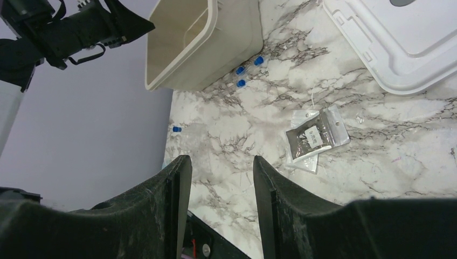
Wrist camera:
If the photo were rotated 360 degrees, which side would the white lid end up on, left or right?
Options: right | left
right
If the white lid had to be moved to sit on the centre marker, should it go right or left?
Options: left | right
left
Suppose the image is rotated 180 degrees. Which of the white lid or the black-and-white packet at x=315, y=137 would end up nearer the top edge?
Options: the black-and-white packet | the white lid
the black-and-white packet
